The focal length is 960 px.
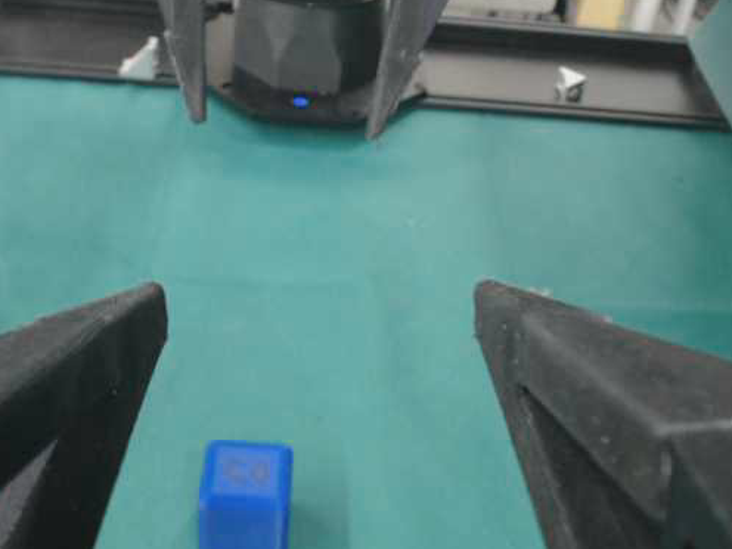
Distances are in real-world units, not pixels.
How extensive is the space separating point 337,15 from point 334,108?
6.7cm

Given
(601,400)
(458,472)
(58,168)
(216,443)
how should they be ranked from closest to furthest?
(601,400) → (216,443) → (458,472) → (58,168)

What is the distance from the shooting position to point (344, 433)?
500 mm

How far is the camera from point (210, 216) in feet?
2.05

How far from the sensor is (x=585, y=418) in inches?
4.16

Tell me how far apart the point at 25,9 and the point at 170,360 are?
0.44 meters

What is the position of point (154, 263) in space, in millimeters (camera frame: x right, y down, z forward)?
(-128, -7, 580)

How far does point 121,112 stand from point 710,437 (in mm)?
667

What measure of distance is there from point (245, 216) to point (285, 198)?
3.4 cm

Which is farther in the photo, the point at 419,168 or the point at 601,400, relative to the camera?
the point at 419,168

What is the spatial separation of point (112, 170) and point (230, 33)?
18.9 centimetres

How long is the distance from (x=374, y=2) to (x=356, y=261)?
216 mm

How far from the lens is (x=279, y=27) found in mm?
699

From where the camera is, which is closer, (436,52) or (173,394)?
(173,394)

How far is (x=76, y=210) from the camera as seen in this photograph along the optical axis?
23.93 inches

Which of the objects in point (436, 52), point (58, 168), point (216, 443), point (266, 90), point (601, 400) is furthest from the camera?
point (436, 52)

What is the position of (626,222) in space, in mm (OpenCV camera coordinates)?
(181, -36, 674)

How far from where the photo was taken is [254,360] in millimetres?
529

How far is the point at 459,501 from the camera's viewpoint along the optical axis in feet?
1.57

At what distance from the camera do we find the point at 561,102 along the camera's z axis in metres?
0.77

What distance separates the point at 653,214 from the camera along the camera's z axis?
684 mm

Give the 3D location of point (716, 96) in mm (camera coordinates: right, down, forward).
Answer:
(289, -147, 802)
